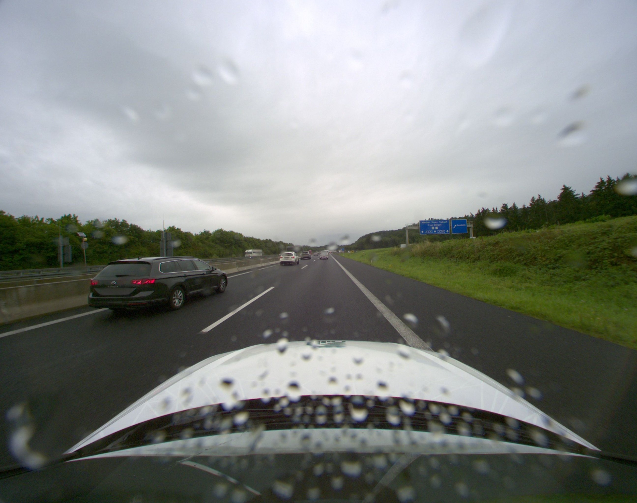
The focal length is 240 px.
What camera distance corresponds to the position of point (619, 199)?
67.0 m

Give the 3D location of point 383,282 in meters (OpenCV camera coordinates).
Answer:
(2.91, 1.55, 11.46)

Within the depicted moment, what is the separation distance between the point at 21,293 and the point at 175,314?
12.2ft

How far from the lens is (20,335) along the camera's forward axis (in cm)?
456

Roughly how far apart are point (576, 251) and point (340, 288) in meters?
9.17

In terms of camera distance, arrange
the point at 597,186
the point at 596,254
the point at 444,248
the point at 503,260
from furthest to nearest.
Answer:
the point at 597,186, the point at 444,248, the point at 503,260, the point at 596,254

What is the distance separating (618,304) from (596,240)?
418cm

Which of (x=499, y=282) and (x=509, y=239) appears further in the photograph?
(x=509, y=239)

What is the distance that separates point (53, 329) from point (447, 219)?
7673 cm

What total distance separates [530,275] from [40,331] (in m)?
15.3

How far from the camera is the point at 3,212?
4540 centimetres

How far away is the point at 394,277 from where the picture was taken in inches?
535

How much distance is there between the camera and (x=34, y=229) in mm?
48109

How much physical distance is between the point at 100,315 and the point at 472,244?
769 inches

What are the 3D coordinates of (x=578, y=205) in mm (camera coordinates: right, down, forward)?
(78904, -13596, 73730)

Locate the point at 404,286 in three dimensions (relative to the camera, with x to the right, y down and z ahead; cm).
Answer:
(351, 154, 1024)

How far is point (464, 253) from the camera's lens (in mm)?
16747

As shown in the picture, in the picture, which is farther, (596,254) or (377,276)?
(377,276)

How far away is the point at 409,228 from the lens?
224 feet

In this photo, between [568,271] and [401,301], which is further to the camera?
[568,271]

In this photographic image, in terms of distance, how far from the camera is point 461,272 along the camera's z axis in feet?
44.1

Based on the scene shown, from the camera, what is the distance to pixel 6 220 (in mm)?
43406

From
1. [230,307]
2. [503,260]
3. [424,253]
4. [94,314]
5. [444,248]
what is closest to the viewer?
[94,314]
